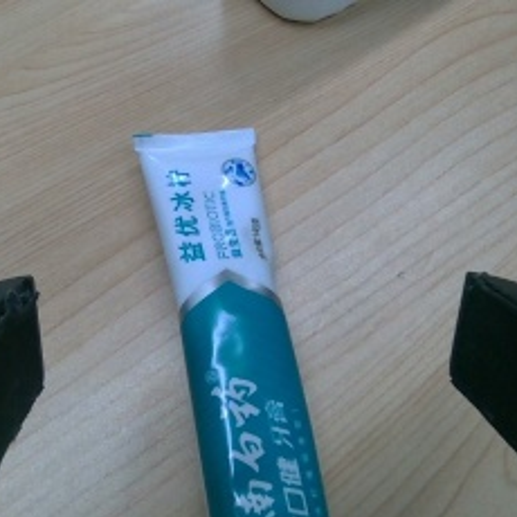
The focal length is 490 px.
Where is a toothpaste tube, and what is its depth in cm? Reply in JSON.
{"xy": [252, 423], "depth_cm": 13.2}
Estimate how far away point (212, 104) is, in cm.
20.1
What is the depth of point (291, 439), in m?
0.132
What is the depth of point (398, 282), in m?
0.168
